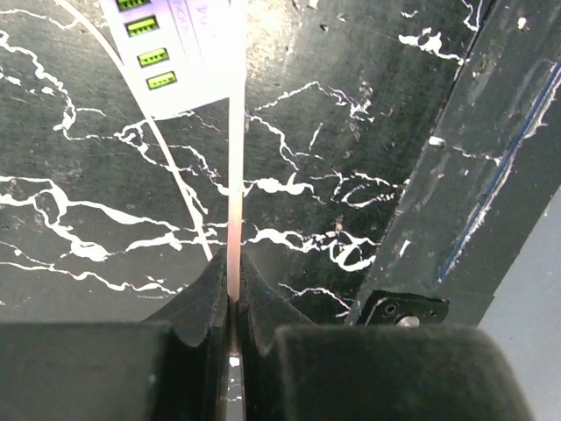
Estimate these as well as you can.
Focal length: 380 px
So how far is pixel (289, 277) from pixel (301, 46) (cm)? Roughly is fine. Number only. 14
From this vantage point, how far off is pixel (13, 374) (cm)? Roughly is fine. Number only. 3
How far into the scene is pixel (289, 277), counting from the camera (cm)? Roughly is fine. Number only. 26
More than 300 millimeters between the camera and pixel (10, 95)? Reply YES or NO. NO
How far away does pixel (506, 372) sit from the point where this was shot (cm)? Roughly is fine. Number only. 3
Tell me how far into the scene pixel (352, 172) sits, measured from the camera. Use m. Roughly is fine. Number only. 0.24
